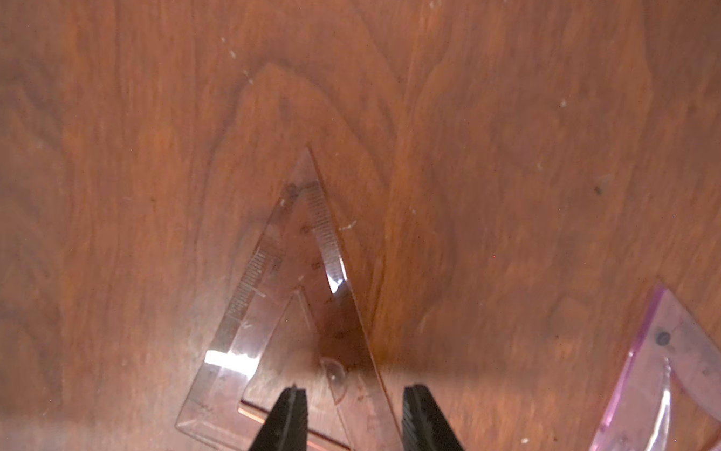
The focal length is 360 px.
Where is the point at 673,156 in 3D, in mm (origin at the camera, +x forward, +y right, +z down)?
(99, 87, -18)

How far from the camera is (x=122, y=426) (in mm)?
113

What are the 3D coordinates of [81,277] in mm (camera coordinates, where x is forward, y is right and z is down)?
(102, -77, 13)

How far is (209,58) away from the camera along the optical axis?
0.09 m

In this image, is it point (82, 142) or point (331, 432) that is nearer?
point (82, 142)

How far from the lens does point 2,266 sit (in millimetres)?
100

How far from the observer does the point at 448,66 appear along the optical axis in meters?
0.09

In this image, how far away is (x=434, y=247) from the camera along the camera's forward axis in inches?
4.04

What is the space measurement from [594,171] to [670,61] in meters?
0.03

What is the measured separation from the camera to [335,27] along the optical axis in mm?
89

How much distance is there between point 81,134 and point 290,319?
0.234ft

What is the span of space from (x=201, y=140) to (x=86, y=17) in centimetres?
3.8

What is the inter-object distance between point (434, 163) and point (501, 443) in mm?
86

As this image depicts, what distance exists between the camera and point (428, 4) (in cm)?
8.8

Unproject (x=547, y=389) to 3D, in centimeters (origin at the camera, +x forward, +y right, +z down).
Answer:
(11.4, 5.8, 4.7)

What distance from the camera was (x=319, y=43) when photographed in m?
0.09

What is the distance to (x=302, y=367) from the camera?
110mm

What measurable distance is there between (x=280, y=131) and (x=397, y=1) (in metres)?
0.04

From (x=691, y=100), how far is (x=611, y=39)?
0.03 m

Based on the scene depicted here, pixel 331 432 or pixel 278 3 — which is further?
pixel 331 432
